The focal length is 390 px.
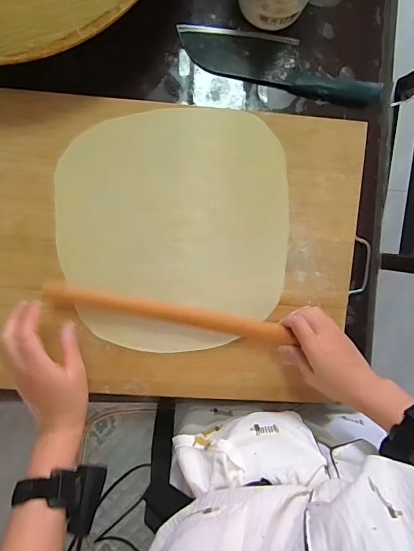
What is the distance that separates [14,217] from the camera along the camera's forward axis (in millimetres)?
521

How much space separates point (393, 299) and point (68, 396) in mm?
1530

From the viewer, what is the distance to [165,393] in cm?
57.0

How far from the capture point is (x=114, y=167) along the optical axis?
1.713 feet

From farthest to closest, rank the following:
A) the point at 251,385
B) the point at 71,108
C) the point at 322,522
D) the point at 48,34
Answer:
the point at 251,385
the point at 71,108
the point at 48,34
the point at 322,522

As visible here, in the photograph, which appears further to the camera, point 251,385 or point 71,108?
point 251,385

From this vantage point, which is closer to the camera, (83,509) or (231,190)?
(83,509)

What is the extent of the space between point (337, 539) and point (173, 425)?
0.431 m

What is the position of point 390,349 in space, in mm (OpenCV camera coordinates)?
(785, 317, 1655)

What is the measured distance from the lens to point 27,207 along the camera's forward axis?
1.711 feet

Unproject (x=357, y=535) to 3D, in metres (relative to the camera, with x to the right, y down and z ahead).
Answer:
(0.092, 0.159, 0.236)

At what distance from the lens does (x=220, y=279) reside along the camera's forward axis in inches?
21.61

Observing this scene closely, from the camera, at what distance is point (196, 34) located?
53.9cm

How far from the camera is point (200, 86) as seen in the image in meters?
0.546

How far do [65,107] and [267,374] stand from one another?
46.6cm

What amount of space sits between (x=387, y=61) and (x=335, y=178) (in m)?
0.196

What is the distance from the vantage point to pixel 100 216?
52.9 centimetres

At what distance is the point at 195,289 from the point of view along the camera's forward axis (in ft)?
1.792

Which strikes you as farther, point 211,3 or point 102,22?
point 211,3

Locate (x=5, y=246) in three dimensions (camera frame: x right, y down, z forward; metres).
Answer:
(-0.273, -0.039, 0.524)

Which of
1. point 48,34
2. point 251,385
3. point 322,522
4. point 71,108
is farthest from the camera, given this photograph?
point 251,385

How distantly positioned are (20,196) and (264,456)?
1.491 ft

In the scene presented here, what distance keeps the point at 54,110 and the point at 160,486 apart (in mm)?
509
